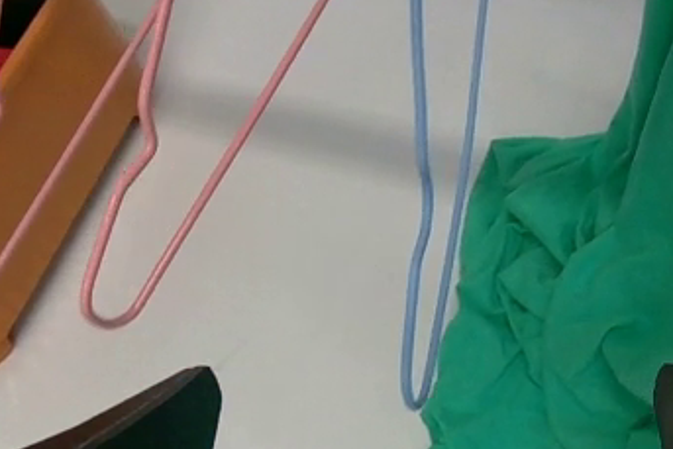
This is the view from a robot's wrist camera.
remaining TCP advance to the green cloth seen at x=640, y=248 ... 270 mm
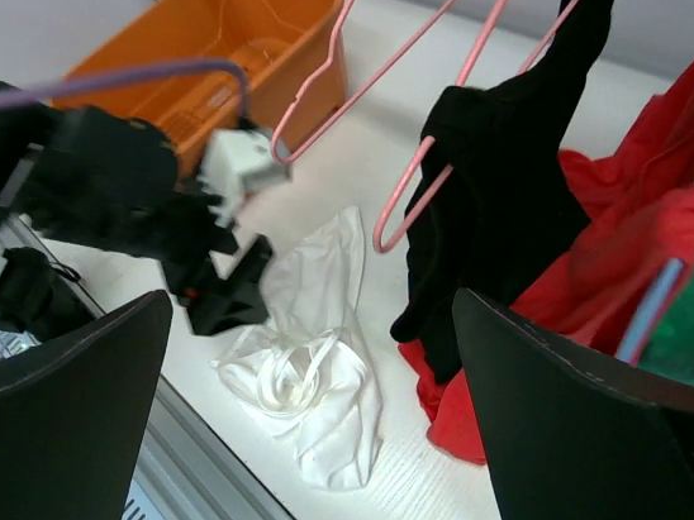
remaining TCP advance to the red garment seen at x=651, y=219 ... 65 mm
